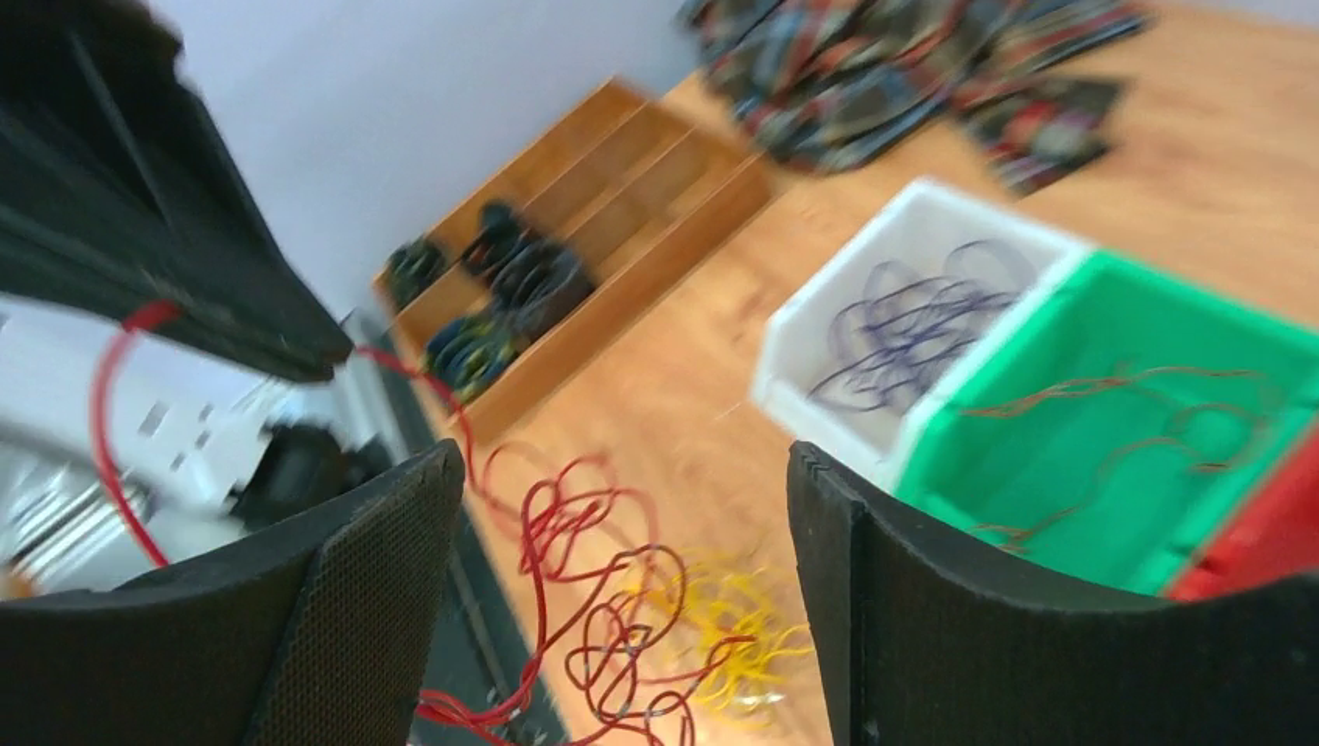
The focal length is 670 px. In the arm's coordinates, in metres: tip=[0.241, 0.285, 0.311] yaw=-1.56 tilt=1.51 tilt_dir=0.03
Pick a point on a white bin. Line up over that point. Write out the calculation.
White bin: pixel (932, 221)
Going straight down, the gripper lands at: (841, 701)
Offset right in the picture ≈ 0.115 m
Offset up in the picture ≈ 0.269 m
Picture right, in the arm's axes = (cos(yaw), sin(yaw)) = (cos(-1.56), sin(-1.56)) = (0.011, -1.000)
Picture up, in the arm's axes = (-sin(yaw), cos(yaw)) = (1.000, 0.011)
Move = offset right * picture right + offset up * picture up = 0.115 * (0.011, -1.000) + 0.269 * (1.000, 0.011) = (0.270, -0.112) m
New position = tip + move = (0.241, 0.285) + (0.270, -0.112) = (0.511, 0.173) m
Length of the move = sqrt(0.270^2 + (-0.112)^2) = 0.292 m
Already lined up (within 0.02 m)? 0.292 >= 0.02, so no
